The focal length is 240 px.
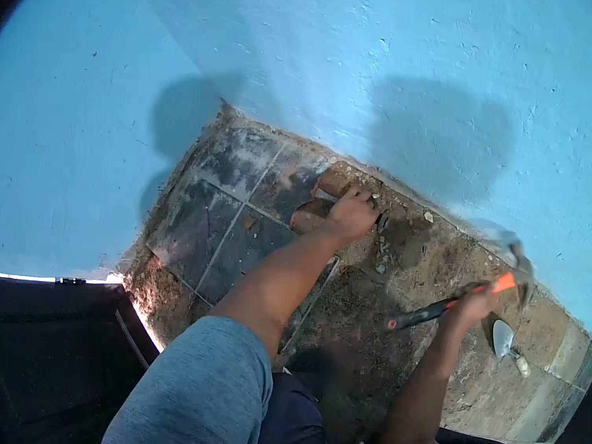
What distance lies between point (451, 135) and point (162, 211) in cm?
81.7

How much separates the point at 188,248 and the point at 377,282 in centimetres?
55.0

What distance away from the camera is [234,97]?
0.647m

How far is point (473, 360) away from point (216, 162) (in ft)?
3.255

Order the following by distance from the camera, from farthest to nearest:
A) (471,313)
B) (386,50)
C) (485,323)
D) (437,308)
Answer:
(485,323) → (437,308) → (471,313) → (386,50)

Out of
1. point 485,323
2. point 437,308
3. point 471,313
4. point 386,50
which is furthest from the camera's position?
point 485,323

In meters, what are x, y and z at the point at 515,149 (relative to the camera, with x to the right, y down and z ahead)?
(0.288, -0.102, 0.213)

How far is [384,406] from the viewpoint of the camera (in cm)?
49.6

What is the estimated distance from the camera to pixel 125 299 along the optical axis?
2.224 feet

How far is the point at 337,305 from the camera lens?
0.588 meters

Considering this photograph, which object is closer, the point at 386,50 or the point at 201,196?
the point at 386,50

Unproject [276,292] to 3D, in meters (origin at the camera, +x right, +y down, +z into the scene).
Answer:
(-0.024, 0.085, 0.285)

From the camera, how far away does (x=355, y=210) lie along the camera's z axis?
48.6cm

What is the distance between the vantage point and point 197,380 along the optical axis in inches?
6.34

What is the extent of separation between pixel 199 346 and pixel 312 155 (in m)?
0.577

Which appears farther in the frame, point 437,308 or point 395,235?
point 395,235

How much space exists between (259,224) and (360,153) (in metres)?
0.322

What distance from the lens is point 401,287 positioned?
1.829ft

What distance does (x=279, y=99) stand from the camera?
52.6cm

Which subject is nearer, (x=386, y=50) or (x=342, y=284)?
(x=386, y=50)

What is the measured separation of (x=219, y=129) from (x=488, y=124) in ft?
2.501

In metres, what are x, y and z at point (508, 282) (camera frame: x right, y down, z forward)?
(0.402, 0.114, 0.318)

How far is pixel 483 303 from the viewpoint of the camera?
0.317m
